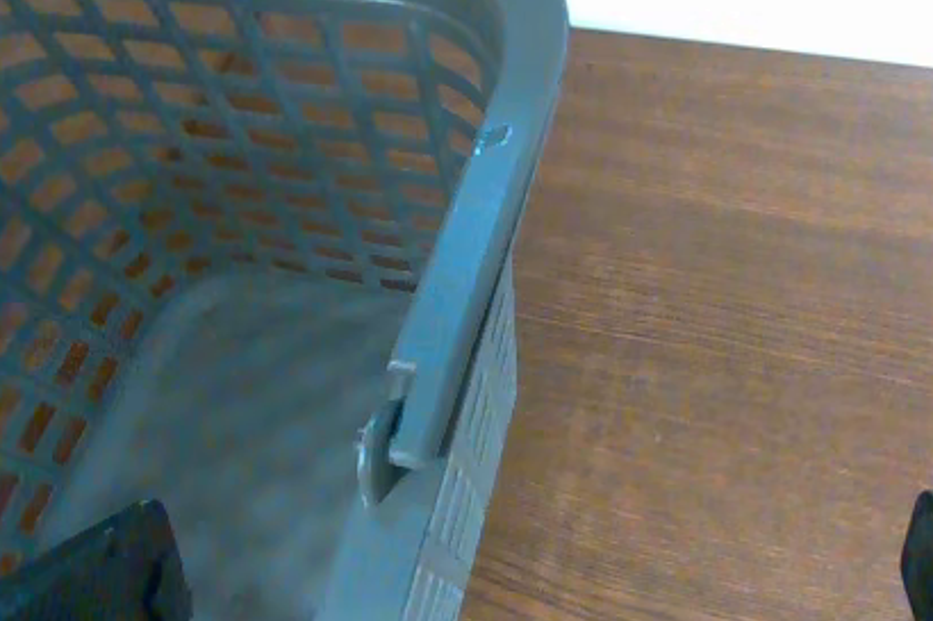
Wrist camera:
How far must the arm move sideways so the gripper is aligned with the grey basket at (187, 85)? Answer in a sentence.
Lining my fingers up with the grey basket takes a sideways move of 16.2 centimeters left.

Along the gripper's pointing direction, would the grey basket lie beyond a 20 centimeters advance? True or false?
True.

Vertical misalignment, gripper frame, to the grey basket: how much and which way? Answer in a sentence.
In the gripper's frame, the grey basket sits relative to its pointing line, up or down, at 0.4 centimeters up.

